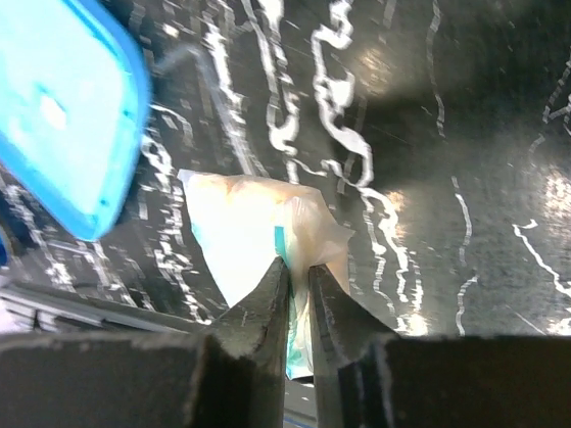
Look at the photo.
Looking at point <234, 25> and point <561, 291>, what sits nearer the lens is point <561, 291>.
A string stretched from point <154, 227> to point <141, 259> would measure 6.0 centimeters.
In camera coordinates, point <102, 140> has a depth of 34.1 centimeters.
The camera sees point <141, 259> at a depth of 41.4 centimeters.
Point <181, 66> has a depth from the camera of 26.9 centimeters.
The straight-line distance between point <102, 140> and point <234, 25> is 17.0 centimeters.
